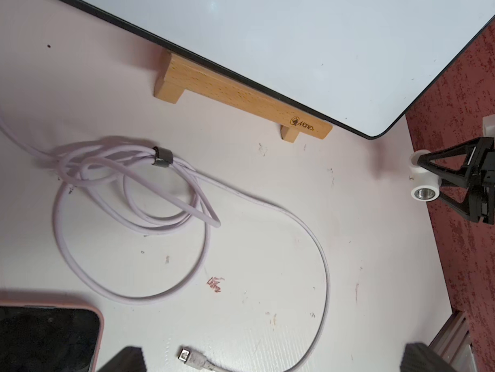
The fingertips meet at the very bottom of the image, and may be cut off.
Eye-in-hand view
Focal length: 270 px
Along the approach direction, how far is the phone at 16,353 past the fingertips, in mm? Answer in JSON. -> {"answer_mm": 41}
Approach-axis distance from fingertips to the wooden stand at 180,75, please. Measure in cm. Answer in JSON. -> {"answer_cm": 16.8}
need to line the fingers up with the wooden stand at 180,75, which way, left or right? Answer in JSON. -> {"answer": "left"}
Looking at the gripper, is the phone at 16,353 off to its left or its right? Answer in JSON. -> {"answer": "left"}
